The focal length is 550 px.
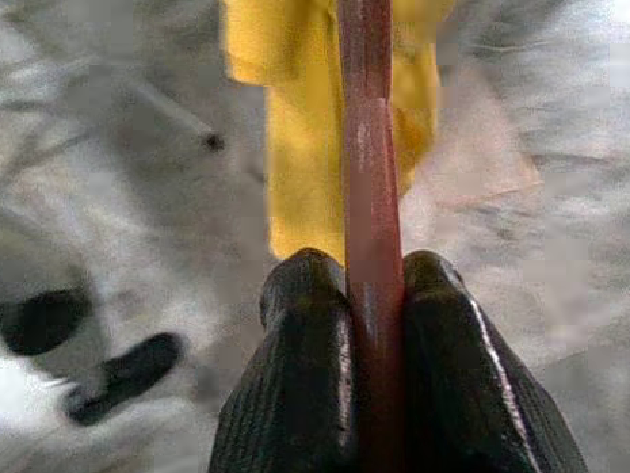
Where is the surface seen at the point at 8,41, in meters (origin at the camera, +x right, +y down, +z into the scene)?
(-0.596, -0.379, 1.085)

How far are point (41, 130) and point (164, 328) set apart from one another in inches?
17.49

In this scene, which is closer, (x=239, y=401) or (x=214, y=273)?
(x=239, y=401)

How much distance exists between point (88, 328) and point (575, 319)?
714 millimetres

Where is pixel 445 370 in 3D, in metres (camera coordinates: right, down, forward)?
(0.015, 0.016, 0.062)

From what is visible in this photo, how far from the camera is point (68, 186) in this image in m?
0.95

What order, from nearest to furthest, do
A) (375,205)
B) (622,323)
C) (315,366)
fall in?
(315,366), (375,205), (622,323)

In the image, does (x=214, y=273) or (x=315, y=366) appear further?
(x=214, y=273)

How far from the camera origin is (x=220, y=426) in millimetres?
62

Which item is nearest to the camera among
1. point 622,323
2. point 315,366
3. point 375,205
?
point 315,366

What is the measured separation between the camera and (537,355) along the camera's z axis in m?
0.83

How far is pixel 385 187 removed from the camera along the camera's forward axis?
0.08m

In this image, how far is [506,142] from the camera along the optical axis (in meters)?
0.97

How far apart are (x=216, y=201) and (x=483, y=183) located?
0.46 m

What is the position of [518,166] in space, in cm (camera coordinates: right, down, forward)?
(35.7, -12.3, 95.5)

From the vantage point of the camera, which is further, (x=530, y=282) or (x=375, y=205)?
(x=530, y=282)

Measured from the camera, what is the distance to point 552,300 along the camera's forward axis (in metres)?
0.86

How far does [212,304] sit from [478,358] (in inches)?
32.57

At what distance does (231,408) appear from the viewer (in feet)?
0.21

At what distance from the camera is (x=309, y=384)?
60 millimetres

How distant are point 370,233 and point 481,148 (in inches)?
37.38

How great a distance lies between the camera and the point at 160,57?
1.06 m

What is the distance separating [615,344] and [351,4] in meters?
0.91
